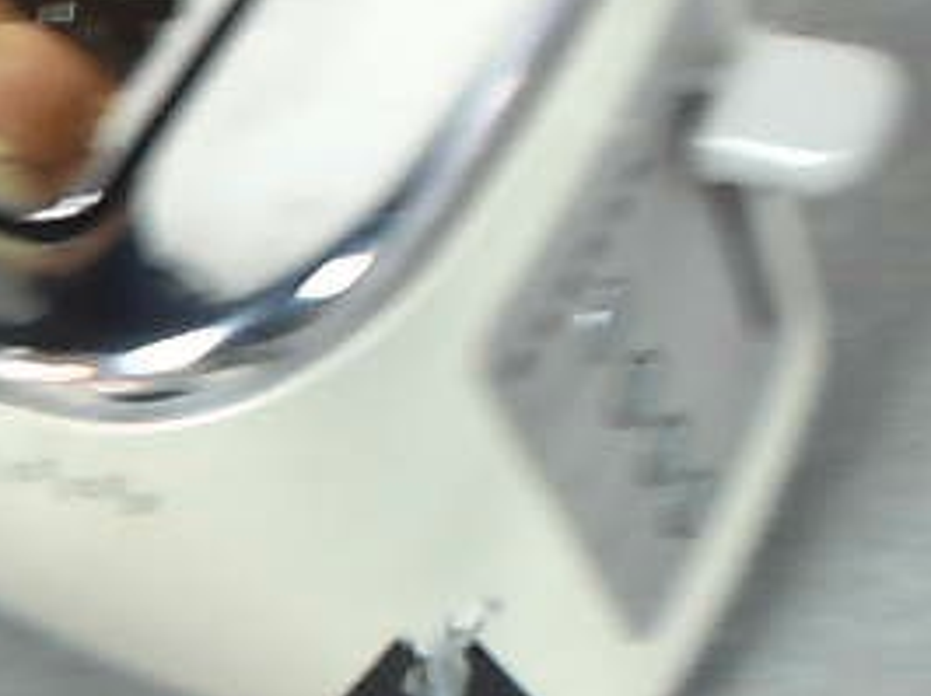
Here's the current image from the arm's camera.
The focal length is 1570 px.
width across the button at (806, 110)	3.0 centimeters.
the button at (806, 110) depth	25.5 centimeters.
